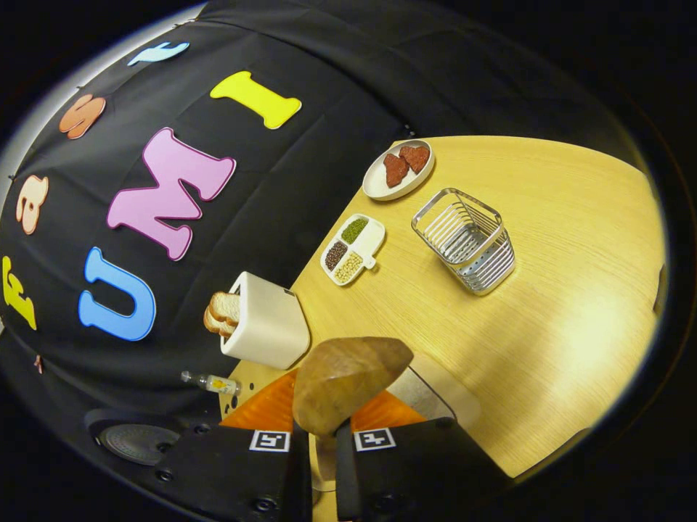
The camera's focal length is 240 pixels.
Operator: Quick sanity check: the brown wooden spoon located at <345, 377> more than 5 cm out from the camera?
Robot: yes
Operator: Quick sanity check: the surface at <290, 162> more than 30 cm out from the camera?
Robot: yes
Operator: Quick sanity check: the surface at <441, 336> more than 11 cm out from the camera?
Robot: yes
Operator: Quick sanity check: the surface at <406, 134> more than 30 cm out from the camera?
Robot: yes
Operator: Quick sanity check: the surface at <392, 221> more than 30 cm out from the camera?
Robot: yes
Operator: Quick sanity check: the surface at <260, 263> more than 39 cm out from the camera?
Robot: yes
